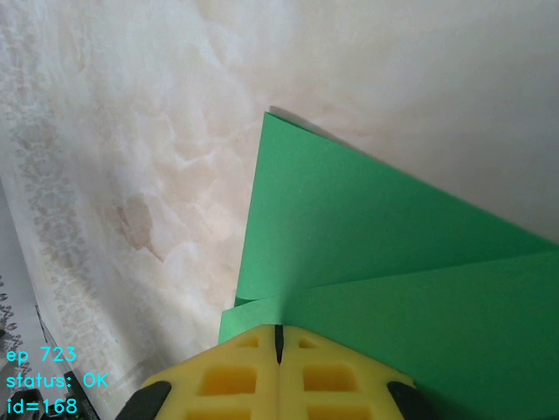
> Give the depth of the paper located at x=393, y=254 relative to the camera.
Around 6.5 centimeters.
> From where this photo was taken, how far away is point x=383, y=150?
Around 6.0 centimeters.
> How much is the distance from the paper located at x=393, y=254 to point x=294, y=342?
Around 3.2 centimeters.
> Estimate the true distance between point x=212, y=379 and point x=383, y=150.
Around 5.7 centimeters.
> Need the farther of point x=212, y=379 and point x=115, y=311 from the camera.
Point x=115, y=311.
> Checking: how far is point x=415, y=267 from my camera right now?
Around 6.3 centimeters.
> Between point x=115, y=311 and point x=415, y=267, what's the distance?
Around 21.1 centimeters.
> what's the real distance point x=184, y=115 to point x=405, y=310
Around 8.1 centimeters.
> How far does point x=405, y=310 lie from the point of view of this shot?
Around 6.6 centimeters.
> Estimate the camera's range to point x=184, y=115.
Around 10.4 centimeters.
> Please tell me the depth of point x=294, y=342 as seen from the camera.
Around 8.0 centimeters.
